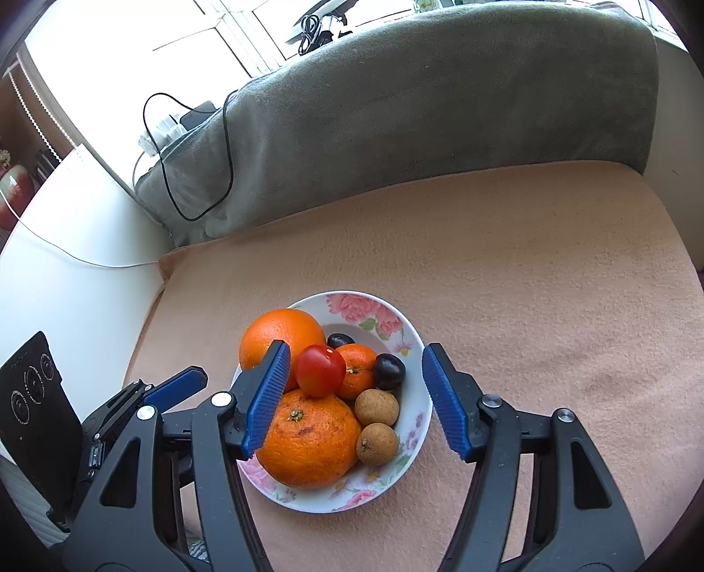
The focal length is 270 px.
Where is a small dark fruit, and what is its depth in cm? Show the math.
Position in the image: (390, 370)
Edge pixels: (372, 372), (405, 372)
Size in the image = 405 - 372 = 33 px
Physical size ~ 2.1 cm
Distance = focal length * physical size / size in the image = 270 * 2.1 / 33 = 17.2 cm
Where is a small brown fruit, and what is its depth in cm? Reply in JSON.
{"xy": [377, 443], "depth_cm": 13.2}
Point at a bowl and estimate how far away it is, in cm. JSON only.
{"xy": [368, 318], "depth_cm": 21.4}
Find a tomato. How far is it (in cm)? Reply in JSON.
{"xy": [321, 370], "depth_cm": 15.4}
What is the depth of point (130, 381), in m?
0.373
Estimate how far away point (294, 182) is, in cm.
30.1
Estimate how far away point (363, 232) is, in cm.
30.0
